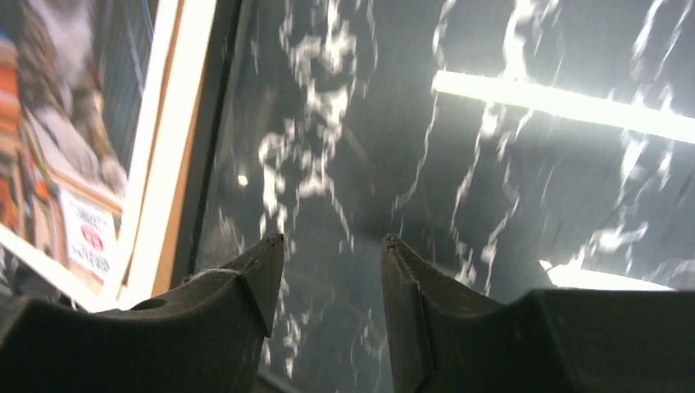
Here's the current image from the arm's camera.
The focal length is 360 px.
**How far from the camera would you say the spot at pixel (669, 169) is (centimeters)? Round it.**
16 cm

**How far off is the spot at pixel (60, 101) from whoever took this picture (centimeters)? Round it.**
30 cm

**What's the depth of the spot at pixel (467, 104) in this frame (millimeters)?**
186 mm

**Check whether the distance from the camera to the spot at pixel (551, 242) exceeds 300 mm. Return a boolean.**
false

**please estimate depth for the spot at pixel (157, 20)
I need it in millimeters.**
248 mm

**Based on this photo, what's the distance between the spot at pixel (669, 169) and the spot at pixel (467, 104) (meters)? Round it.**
0.09 m

